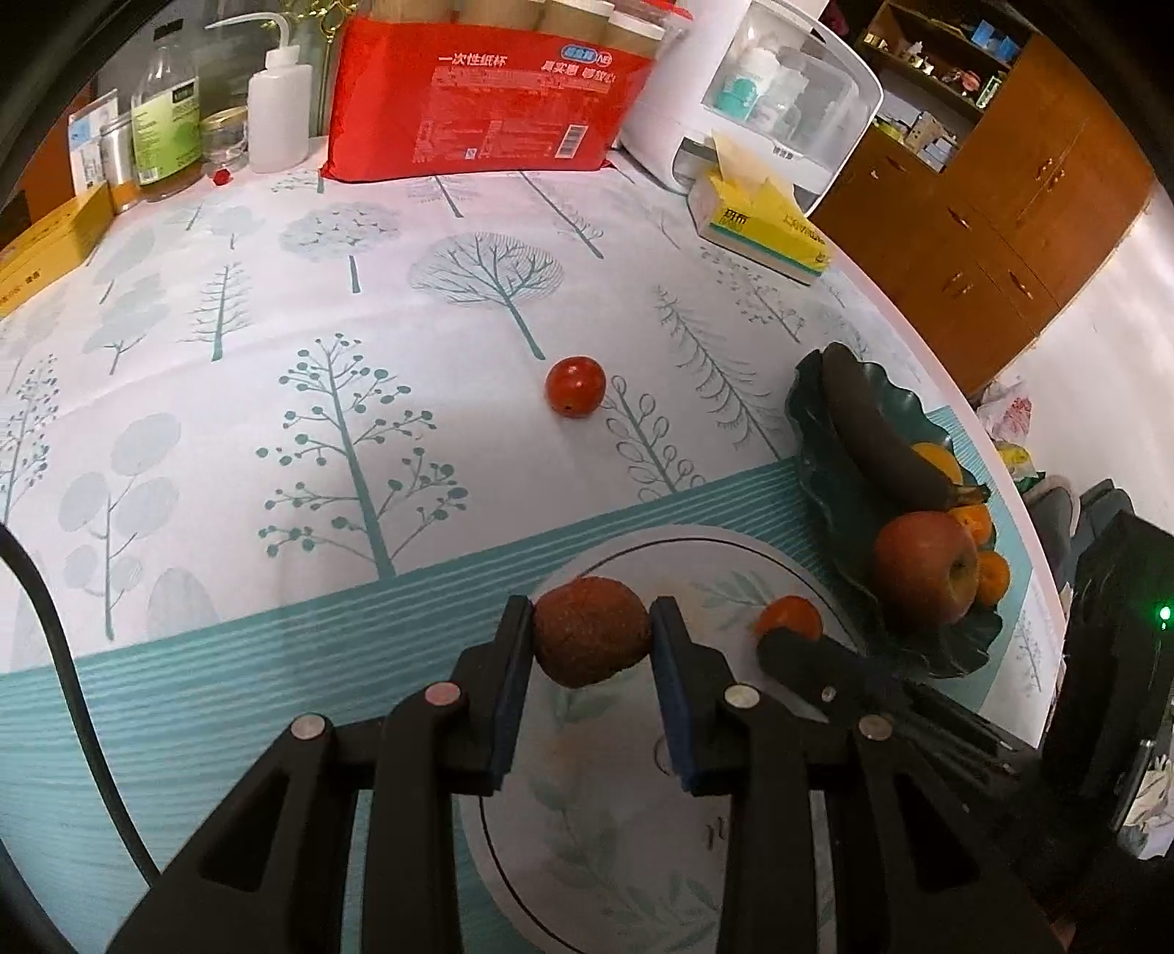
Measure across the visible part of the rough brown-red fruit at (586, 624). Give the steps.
Actual size: about 2.6 cm
Endpoints: (568, 583), (609, 676)
Size in the image = sqrt((609 - 568)^2 + (676 - 583)^2) = 102 px
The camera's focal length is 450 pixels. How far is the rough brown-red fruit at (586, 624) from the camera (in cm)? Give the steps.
Depth = focal length * actual size / size in the image = 450 * 2.6 / 102 = 11.5 cm
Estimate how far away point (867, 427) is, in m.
0.23
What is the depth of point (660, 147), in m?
0.37
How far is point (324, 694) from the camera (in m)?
0.12
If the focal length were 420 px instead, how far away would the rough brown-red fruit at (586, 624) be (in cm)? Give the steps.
Depth = focal length * actual size / size in the image = 420 * 2.6 / 102 = 10.7 cm
